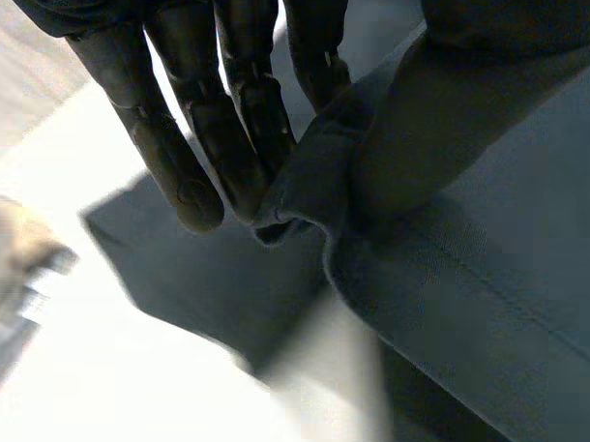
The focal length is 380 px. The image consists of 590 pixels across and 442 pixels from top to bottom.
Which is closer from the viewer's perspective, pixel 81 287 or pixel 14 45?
pixel 81 287

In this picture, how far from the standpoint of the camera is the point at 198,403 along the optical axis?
0.684ft

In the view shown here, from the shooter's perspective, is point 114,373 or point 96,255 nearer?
point 114,373

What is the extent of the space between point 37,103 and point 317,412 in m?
0.668

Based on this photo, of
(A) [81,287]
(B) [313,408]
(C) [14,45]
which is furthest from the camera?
(C) [14,45]

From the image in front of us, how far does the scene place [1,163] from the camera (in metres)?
0.592

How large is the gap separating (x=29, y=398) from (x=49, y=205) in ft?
0.752

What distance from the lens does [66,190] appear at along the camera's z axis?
426mm

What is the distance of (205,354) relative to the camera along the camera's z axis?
8.91 inches

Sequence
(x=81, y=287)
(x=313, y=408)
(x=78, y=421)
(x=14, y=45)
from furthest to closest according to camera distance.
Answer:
(x=14, y=45) > (x=81, y=287) > (x=78, y=421) > (x=313, y=408)

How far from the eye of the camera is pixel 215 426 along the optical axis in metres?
0.198

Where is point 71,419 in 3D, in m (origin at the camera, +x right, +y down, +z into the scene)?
(-0.139, 0.123, 0.234)

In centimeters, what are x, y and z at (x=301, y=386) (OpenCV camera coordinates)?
(0.3, 8.7, 19.7)

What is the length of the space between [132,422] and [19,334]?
0.147 metres

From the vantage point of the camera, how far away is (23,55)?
58.8cm

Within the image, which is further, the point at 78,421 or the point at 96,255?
the point at 96,255

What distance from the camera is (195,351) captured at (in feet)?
0.752

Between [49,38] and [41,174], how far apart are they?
26.8 centimetres

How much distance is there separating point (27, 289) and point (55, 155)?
256 millimetres

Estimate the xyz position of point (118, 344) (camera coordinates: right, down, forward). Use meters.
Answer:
(-0.119, 0.083, 0.255)

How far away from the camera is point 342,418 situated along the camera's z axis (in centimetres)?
18.1

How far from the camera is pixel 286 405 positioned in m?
0.194
